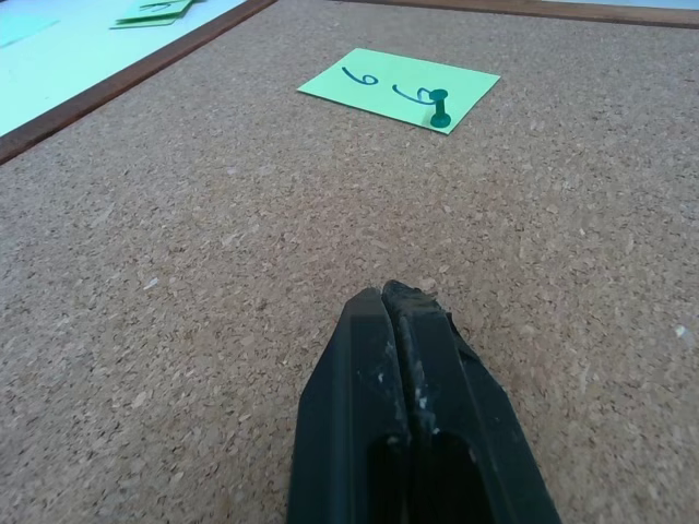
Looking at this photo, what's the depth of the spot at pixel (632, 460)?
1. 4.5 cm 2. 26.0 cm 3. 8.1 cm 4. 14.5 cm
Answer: 3
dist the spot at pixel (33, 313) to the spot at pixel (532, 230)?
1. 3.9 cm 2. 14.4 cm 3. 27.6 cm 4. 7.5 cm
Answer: 2
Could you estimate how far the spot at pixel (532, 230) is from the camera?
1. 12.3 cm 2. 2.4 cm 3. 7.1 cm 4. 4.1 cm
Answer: 1
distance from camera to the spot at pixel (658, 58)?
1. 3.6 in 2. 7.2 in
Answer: 2
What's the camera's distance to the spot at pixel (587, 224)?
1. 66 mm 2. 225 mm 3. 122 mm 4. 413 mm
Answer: 3
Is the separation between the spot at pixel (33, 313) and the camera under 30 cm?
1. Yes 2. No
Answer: 1
